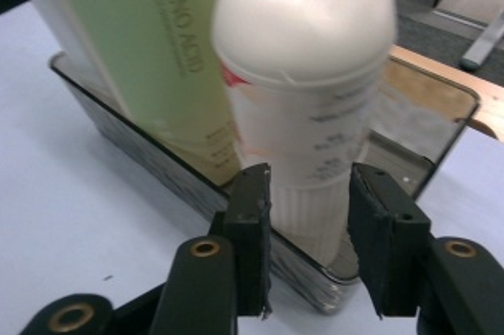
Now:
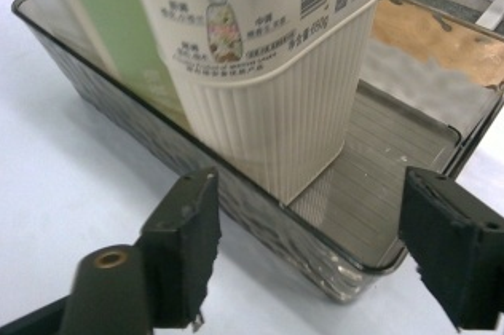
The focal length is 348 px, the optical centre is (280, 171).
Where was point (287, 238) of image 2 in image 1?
[277, 256]
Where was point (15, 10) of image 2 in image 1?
[51, 65]
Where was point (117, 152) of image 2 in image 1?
[132, 182]
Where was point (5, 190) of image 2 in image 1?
[35, 217]
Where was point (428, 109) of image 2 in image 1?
[405, 142]
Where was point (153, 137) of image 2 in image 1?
[165, 171]
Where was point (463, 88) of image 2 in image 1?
[432, 124]
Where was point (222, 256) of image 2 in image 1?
hidden
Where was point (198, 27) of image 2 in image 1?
moved
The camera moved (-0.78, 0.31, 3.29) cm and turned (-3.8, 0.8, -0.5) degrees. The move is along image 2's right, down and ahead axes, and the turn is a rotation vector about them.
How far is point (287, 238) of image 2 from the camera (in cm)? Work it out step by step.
Match in image 1: (277, 256)
Lens distortion: small
Without the rotation = (277, 256) rotated by (3.8, -0.8, 0.5) degrees = (272, 232)
Parallax in x = 272 − 287 = -15 px
Pixels from centre = 272 − 280 = -8 px
Depth = (focal length × move right − pixels from centre × move ahead) / parallax = (348 × (-0.78) − (-8) × 3.29) / (-15) = (-271.44 − (-26.32)) / (-15) = -245.12 / (-15) = 16.3 cm
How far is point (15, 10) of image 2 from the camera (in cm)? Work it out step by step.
Match in image 1: (51, 65)
Lens distortion: small
Without the rotation = (51, 65) rotated by (3.8, -0.8, 0.5) degrees = (40, 36)
Parallax in y = 36 − 10 = 26 px
Pixels from centre = 36 − 171 = -135 px
Depth = (focal length × move down − pixels from centre × move ahead) / parallax = (348 × 0.31 − (-135) × 3.29) / 26 = (107.88 − (-444.15)) / 26 = 552.03 / 26 = 21.2 cm
